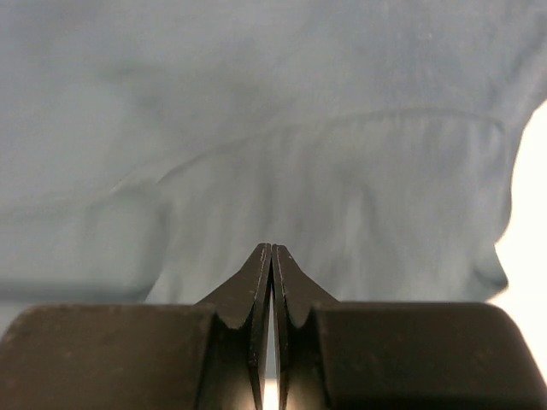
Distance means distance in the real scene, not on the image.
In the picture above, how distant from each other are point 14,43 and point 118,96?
0.05m

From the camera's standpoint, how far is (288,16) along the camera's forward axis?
7.41 inches

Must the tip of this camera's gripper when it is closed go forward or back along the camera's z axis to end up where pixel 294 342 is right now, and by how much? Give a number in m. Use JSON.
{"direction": "back", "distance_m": 0.105}

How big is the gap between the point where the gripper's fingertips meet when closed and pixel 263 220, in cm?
8.9

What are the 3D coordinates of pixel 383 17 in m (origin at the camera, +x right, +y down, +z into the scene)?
(0.067, -0.111, 0.199)

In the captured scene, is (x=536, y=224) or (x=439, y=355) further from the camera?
(x=536, y=224)

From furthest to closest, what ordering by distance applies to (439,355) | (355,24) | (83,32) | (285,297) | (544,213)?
(544,213)
(355,24)
(83,32)
(285,297)
(439,355)

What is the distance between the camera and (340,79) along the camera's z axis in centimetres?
20.5

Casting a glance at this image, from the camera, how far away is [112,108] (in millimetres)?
188

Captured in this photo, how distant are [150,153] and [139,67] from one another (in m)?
0.05

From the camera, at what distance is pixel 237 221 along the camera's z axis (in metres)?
0.23

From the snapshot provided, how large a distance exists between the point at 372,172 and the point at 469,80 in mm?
87

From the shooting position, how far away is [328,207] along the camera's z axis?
24.7 cm

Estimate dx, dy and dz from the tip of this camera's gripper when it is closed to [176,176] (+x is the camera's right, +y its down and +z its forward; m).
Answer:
(-0.058, -0.038, 0.058)

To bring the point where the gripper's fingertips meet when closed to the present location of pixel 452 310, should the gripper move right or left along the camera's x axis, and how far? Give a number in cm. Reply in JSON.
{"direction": "right", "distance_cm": 1.8}

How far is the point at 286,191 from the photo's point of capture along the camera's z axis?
9.29 inches

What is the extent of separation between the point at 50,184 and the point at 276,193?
138 millimetres

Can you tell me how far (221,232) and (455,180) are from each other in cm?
18.4

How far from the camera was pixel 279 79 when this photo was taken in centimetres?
19.7

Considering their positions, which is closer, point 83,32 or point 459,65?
point 83,32

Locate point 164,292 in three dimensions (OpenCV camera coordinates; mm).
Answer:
(-68, 57, 216)

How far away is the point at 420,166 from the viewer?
9.88 inches

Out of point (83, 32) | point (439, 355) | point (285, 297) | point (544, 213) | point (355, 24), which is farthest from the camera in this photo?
point (544, 213)

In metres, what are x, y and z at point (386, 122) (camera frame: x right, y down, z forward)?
(0.076, -0.053, 0.219)

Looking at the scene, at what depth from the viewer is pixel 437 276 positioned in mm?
284

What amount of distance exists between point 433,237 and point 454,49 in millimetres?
141
